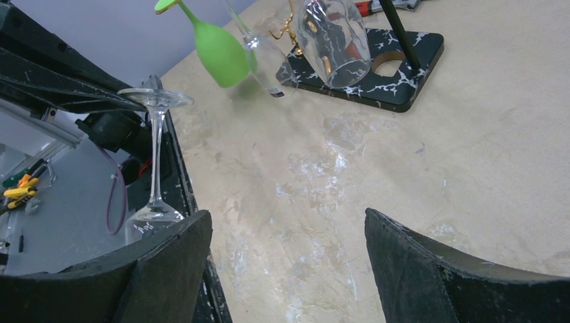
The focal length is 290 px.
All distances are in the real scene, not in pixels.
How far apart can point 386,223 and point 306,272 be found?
0.28m

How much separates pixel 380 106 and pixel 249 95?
272 mm

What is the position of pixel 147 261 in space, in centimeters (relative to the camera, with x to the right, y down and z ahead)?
(-4.0, 2.7, 8.0)

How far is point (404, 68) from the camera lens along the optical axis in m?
0.43

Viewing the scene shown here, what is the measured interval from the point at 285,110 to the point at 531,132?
35.2cm

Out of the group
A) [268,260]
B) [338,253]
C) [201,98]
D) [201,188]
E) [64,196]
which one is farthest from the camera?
[64,196]

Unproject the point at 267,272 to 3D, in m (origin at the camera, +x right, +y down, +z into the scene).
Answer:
(-0.031, 0.146, 0.396)

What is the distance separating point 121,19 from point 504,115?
82.2 cm

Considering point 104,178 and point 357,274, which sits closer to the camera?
point 357,274

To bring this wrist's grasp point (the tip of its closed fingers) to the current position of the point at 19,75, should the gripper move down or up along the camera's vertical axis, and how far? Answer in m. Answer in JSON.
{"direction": "up", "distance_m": 0.096}

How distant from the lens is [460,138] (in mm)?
368

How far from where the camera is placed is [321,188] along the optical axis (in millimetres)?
420

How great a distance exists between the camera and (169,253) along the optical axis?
94mm

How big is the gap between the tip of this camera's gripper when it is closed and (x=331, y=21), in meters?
0.23

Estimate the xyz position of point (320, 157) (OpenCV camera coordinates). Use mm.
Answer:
(46, -13, 445)

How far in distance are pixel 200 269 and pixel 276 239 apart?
0.29 metres

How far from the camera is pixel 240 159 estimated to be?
0.52 meters

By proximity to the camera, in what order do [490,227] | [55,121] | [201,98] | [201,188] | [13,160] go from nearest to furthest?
[490,227], [201,188], [201,98], [55,121], [13,160]

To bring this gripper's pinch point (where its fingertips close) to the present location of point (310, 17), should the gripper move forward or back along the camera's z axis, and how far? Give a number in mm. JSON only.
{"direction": "forward", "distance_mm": 146}

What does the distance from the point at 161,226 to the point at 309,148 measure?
25.2cm

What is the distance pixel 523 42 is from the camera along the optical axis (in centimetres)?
39.2

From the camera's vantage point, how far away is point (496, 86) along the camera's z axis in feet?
1.24

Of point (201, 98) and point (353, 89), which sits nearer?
point (353, 89)

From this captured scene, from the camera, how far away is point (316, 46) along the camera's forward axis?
31.4cm

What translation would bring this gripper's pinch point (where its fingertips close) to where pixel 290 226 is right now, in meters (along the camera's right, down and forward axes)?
(0.002, 0.060, 0.265)

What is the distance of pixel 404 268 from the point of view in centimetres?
9.5

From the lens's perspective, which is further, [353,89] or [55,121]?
[55,121]
